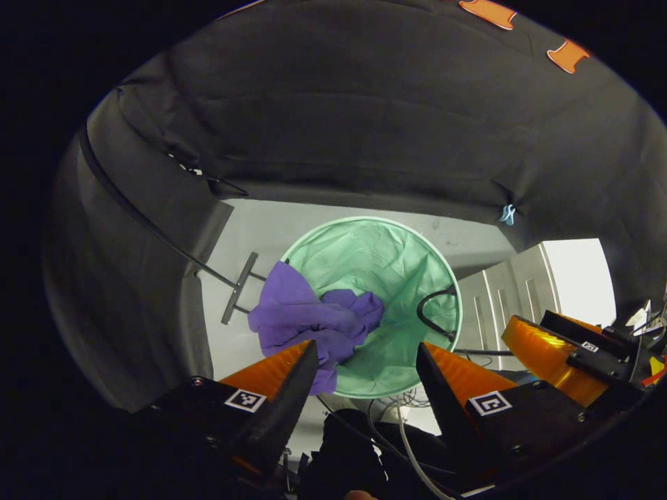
Camera-to-point at <312, 198> range? Roughly is fine. Estimated at 88 centimetres.
Looking at this photo, is the point at <494, 343> farther from the camera than the point at <358, 157>? Yes or no? no
At which pixel can you see a grey floor, and how far away, in centimetres? <255, 229>, 88 centimetres
